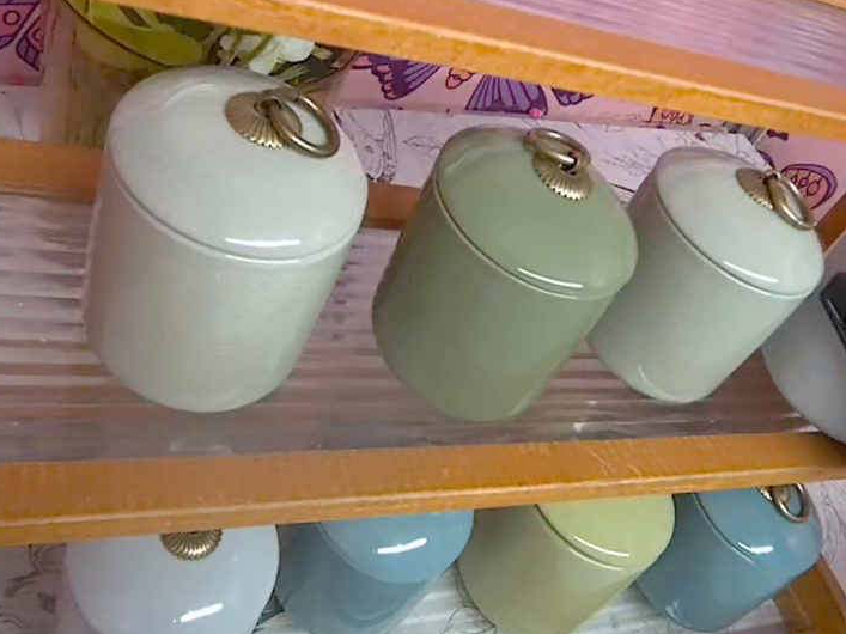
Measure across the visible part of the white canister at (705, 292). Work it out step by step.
Real size: about 9.4 cm
Edge pixels: (667, 400), (751, 165)
Size in the image = sqrt((751 - 667)^2 + (400 - 165)^2) = 250 px
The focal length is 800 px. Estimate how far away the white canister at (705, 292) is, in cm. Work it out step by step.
Depth = focal length * real size / size in the image = 800 * 9.4 / 250 = 30.1 cm
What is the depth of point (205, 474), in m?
0.239
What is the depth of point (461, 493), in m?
0.266
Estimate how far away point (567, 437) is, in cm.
31.1
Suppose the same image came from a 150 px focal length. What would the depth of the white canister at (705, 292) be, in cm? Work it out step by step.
Depth = focal length * real size / size in the image = 150 * 9.4 / 250 = 5.6 cm
